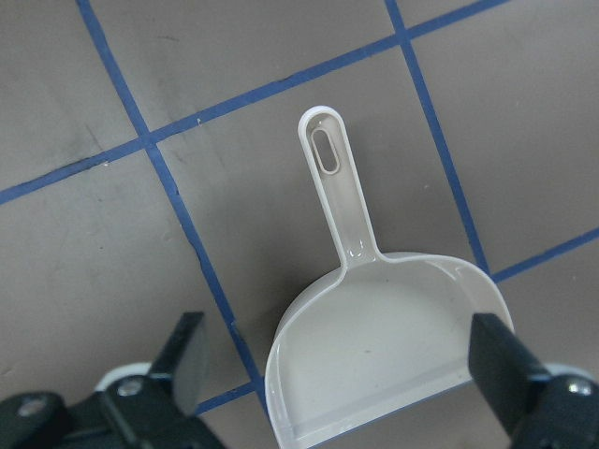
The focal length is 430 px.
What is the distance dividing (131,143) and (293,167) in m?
0.137

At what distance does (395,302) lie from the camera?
408mm

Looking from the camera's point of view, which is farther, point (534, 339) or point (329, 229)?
point (534, 339)

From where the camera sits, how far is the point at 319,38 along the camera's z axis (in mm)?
376

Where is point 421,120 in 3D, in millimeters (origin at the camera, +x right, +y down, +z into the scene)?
(108, -94, 396)

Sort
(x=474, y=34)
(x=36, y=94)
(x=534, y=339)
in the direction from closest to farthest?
(x=36, y=94) < (x=474, y=34) < (x=534, y=339)

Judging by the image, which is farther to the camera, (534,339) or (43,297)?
(534,339)

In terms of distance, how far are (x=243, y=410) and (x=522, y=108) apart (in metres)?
0.382

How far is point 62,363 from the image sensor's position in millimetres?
369

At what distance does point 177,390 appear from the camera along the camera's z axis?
0.109m

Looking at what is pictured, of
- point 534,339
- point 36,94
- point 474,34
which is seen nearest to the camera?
point 36,94

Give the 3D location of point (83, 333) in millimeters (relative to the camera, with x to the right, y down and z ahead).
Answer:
(-187, 94, 369)

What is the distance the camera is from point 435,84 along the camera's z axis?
39.5 cm

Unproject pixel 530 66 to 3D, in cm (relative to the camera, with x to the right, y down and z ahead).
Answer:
(21.2, -14.7, 40.5)

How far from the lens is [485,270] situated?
1.370 feet

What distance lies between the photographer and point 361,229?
39.6 centimetres

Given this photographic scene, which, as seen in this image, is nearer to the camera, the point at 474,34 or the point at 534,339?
the point at 474,34

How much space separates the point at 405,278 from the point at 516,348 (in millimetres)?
290

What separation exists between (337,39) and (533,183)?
230mm

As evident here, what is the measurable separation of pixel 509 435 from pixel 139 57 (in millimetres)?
363

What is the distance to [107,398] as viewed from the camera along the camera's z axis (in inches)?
3.78

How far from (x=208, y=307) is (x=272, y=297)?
57mm

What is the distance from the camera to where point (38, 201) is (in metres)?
0.355
